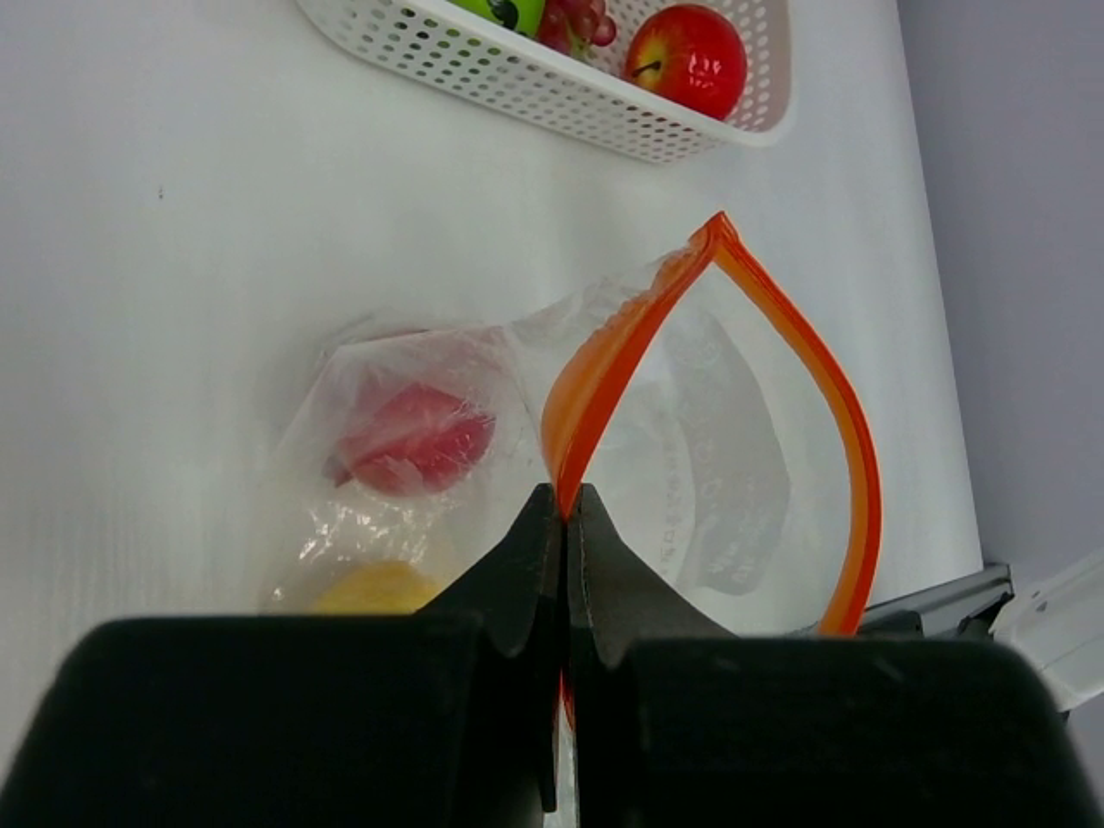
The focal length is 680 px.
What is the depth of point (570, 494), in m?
0.124
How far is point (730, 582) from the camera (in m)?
0.475
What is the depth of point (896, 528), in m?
0.618
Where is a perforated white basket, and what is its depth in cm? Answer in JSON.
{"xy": [432, 42], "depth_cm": 33.8}
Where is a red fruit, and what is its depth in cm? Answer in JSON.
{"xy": [687, 59], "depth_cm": 42.9}
